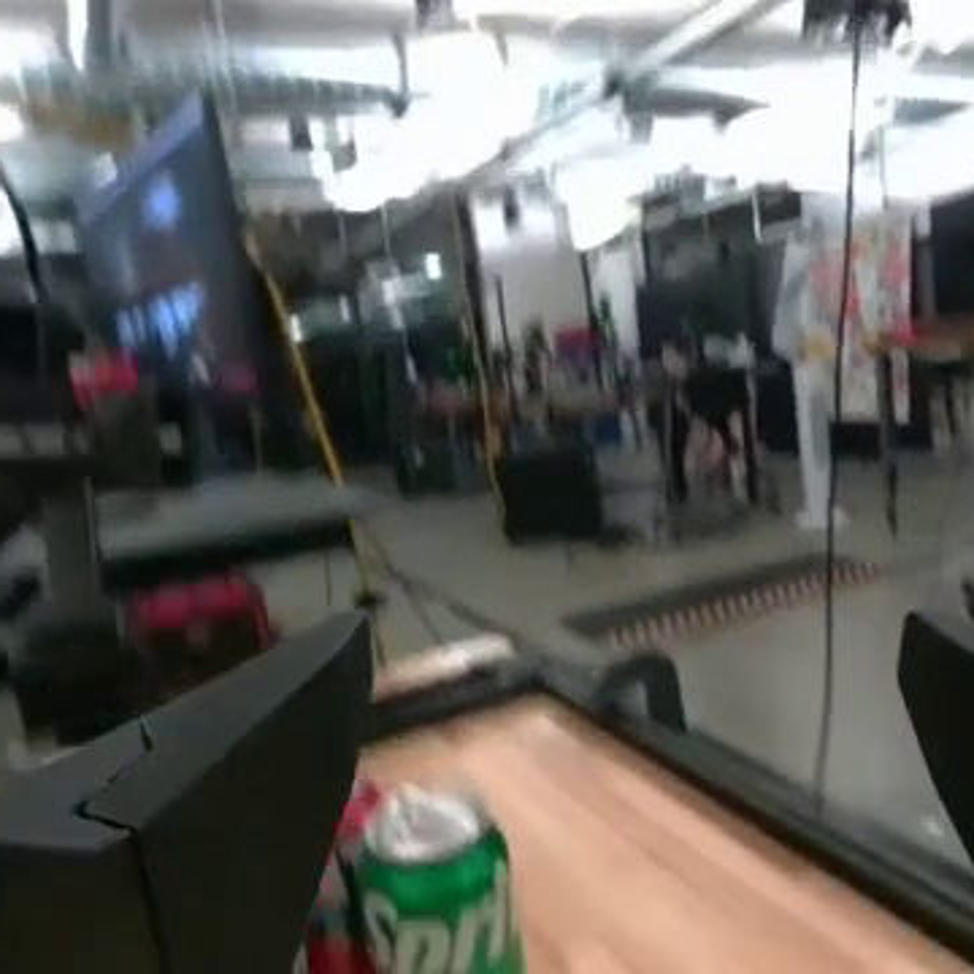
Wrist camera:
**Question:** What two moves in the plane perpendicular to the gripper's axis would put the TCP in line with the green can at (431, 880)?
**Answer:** 6.4 centimetres left; 20.8 centimetres down

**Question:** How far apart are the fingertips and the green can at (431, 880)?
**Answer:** approx. 27.8 centimetres

